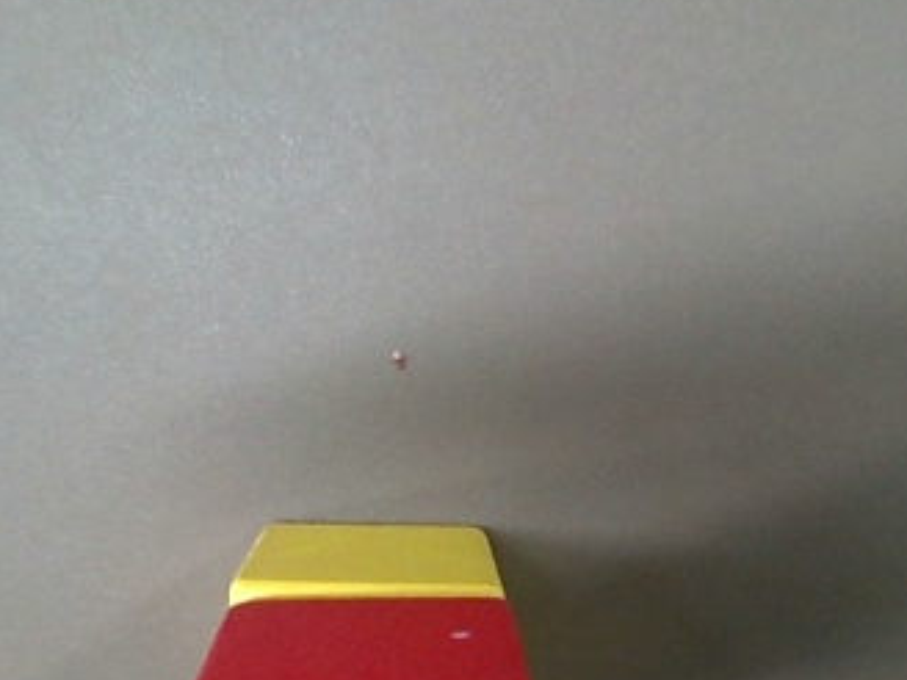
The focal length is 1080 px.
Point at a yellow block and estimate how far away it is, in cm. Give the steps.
Location: (297, 556)
Endpoints: (243, 564), (489, 556)
Size in pixels = √((489 - 243)² + (564 - 556)²) = 246 px
Physical size ≈ 4.9 cm
Distance from the camera = focal length · physical size / size in pixels = 1080 · 4.9 / 246 = 21.5 cm
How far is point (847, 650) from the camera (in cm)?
24.5
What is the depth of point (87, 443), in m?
0.23
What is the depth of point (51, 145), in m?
0.22
